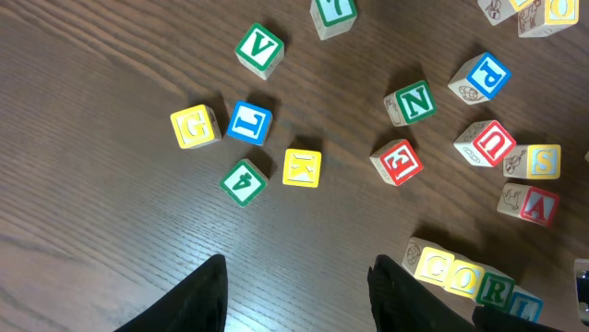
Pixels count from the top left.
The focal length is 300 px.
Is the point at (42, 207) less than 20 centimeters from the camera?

Nope

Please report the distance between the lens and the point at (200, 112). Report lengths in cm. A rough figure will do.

25 centimeters

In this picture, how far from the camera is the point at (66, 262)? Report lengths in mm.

281 millimeters

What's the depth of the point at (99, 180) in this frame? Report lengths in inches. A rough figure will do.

11 inches

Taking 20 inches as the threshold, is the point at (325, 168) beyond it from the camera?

Nope

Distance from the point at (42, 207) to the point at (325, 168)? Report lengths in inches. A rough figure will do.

10 inches

